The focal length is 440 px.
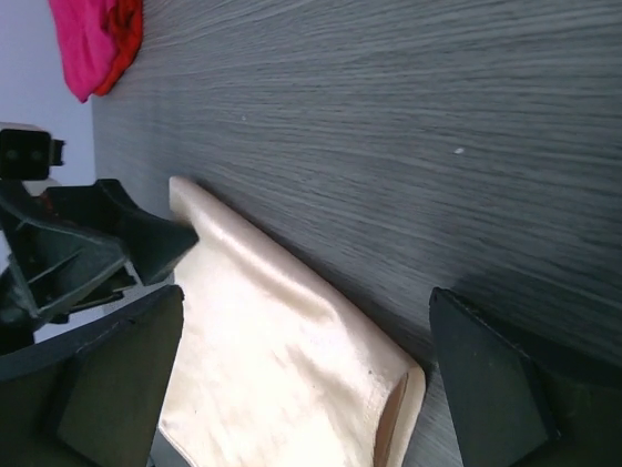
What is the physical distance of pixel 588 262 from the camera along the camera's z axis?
0.111 metres

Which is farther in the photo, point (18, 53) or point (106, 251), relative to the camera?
point (18, 53)

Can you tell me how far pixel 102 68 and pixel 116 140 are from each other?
88mm

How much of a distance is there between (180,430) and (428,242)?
0.358m

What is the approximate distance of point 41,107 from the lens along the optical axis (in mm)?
672

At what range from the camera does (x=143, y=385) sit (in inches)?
4.55

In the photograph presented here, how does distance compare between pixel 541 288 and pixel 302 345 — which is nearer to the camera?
pixel 541 288

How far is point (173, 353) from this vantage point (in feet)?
0.458

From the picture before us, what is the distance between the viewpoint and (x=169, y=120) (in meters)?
0.374

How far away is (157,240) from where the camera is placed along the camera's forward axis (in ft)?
1.081

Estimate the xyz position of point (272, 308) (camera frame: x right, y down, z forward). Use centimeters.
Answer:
(-2.2, 4.3, 24.6)

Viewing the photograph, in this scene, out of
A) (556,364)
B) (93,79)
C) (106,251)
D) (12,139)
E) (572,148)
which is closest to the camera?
(556,364)

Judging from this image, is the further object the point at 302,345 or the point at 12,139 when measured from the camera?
the point at 12,139

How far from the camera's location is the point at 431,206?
15.1 centimetres

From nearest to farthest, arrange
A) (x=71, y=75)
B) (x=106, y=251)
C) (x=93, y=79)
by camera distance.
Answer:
(x=106, y=251) → (x=93, y=79) → (x=71, y=75)

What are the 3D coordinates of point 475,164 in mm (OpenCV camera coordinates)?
(51, -21, 136)

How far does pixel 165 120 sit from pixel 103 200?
8.8cm

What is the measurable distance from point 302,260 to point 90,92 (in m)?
0.480

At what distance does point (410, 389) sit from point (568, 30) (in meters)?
0.125

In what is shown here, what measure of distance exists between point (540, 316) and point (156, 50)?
380 mm

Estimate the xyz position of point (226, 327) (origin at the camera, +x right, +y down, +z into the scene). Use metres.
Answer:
(-0.059, 0.066, 0.303)

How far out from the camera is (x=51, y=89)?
673 millimetres

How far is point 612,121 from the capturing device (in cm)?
10.5
